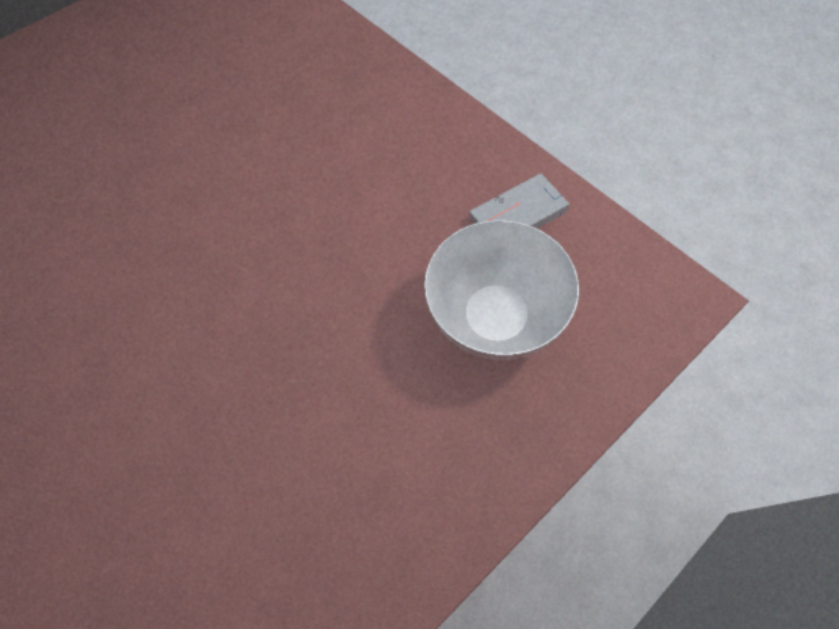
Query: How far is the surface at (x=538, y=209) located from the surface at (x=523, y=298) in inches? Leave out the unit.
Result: 5.5
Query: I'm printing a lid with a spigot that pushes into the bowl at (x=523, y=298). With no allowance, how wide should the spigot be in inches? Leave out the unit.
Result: 7.1
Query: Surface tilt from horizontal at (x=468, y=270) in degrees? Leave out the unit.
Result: 46
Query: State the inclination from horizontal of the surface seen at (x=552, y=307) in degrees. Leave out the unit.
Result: 49
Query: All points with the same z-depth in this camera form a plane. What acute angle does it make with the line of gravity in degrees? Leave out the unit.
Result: 64
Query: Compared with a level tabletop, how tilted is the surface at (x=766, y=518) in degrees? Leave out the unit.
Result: 90
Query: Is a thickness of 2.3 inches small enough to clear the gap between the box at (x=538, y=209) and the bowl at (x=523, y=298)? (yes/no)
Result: No.
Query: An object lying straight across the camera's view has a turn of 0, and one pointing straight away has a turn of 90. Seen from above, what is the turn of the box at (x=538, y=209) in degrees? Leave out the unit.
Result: 31
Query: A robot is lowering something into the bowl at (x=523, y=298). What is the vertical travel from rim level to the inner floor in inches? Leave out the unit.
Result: 3.2
